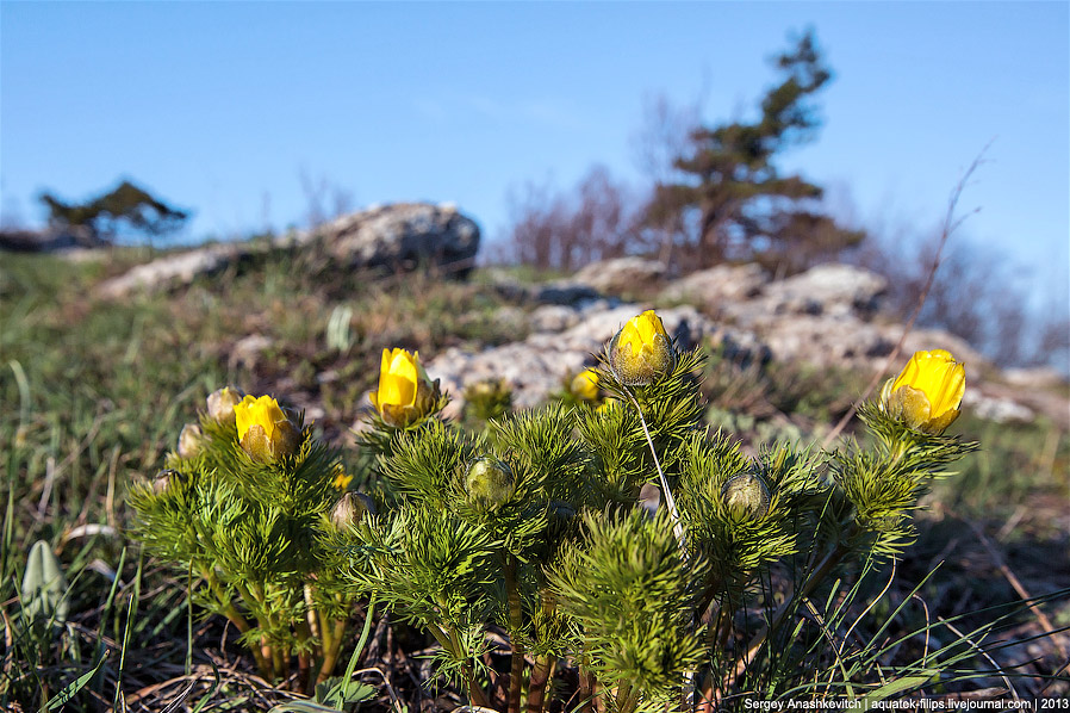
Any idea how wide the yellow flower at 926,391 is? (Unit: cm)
Approx. 3.7cm
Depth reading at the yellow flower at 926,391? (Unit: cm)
Approx. 38.4cm
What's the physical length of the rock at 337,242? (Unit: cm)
Approx. 101.0cm
